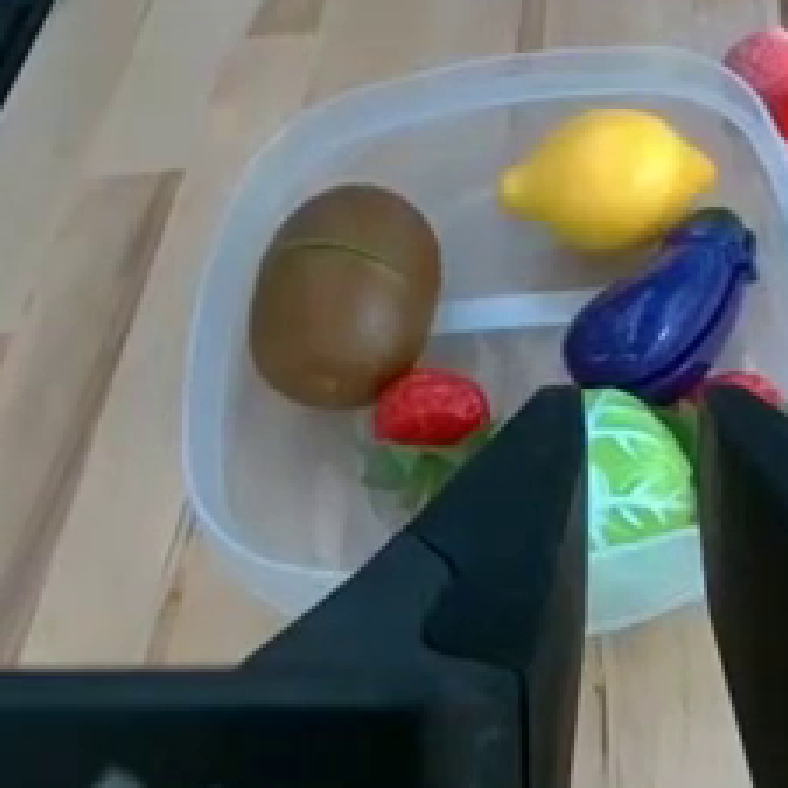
### Does the brown kiwi @ (351, 264) have a width larger than 3 cm?
yes

### How far back from the lens is the brown kiwi @ (351, 264)? Tell me briefly.
The distance between the lens and the brown kiwi @ (351, 264) is 31.2 cm.

